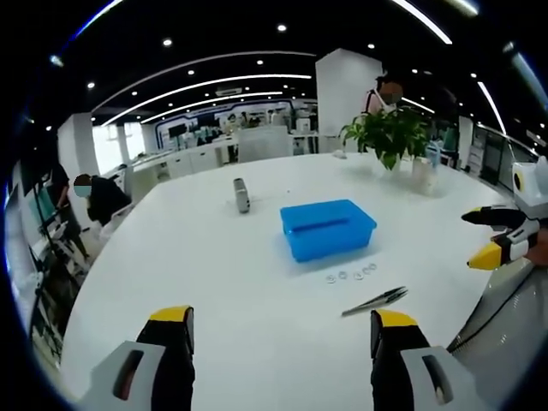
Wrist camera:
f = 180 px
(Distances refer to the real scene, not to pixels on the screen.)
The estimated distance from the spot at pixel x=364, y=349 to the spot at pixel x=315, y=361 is six centimetres.
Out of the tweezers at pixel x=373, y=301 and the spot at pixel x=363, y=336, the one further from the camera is the tweezers at pixel x=373, y=301.
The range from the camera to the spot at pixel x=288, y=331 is twenty-one centimetres.
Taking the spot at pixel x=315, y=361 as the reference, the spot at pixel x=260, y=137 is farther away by one hundred thirty-nine centimetres.
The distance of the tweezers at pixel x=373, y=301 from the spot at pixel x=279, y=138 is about one hundred sixty-seven centimetres.
